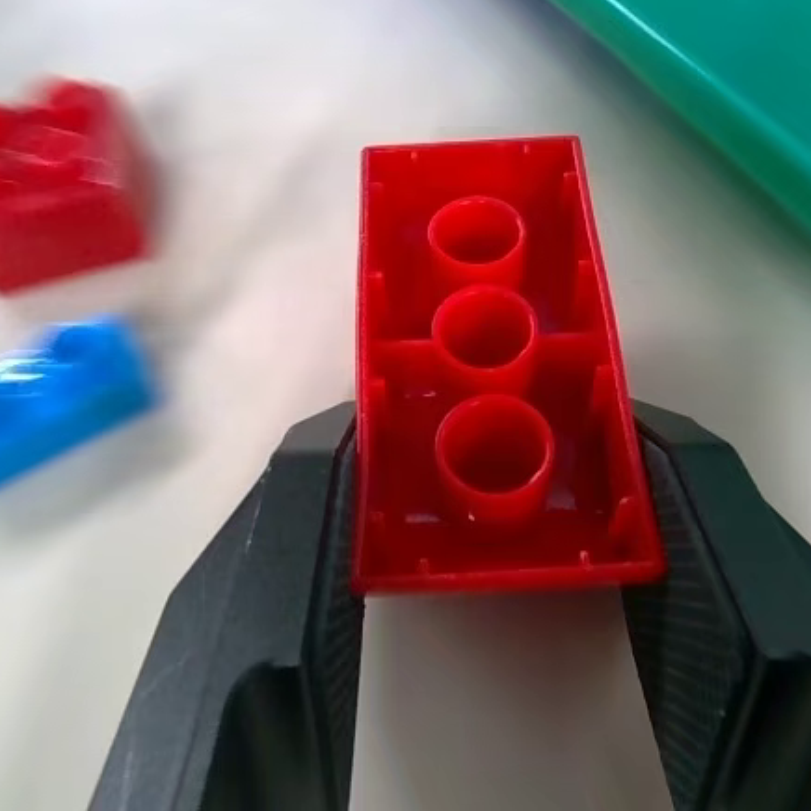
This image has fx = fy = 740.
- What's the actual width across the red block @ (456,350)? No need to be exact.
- Probably around 1 in.
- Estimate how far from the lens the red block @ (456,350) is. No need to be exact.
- It's 4 in away.
